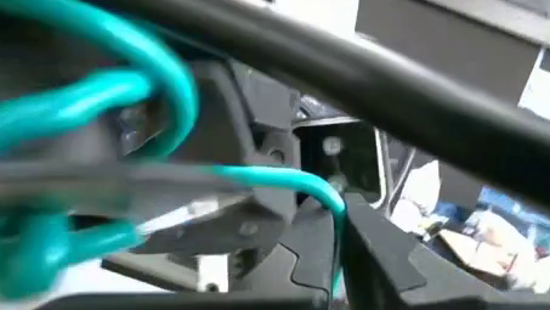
Checking: how far is the spot at column 538, row 97 from my camera right now? Answer: About 3.21 m.
What depth would a depth sensor at the camera report for the spot at column 544, row 259? Answer: The camera is 2.01 m from the spot at column 544, row 259.
Give the 3D distance separating the spot at column 426, row 18 and the spot at column 538, row 97. Answer: Around 1.19 m.
